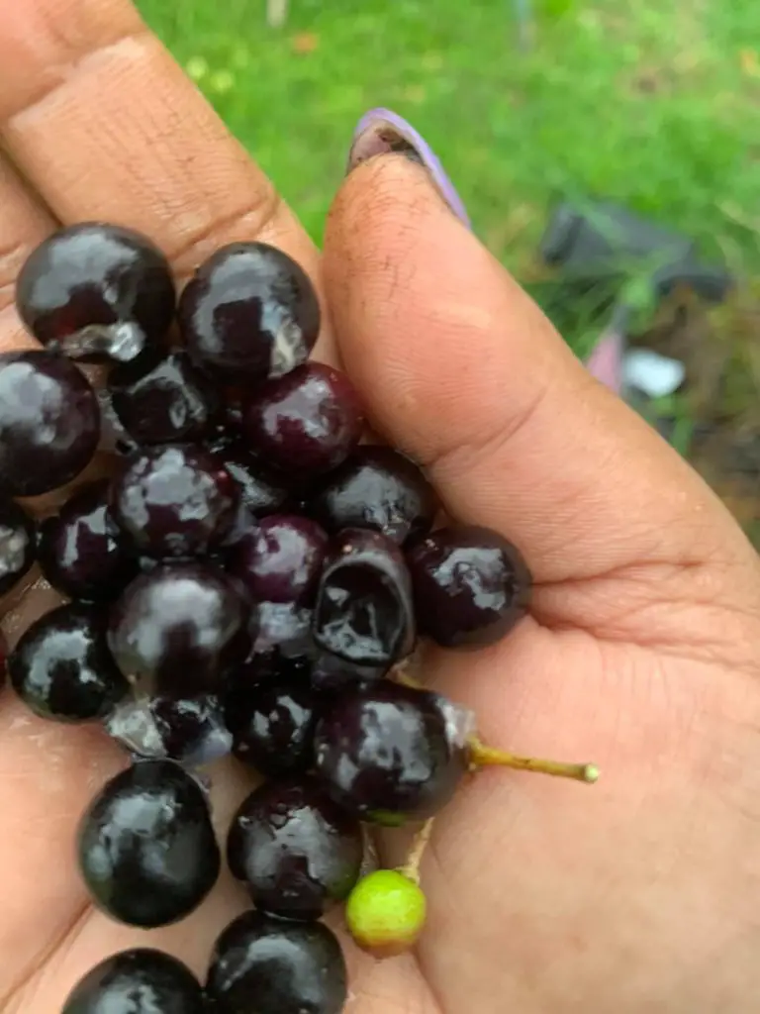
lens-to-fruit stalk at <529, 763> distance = 6.8 inches
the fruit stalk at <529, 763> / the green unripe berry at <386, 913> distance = 0.7 inches
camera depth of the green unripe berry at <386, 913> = 6.7 inches
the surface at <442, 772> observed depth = 6.7 inches
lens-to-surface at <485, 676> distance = 7.3 inches
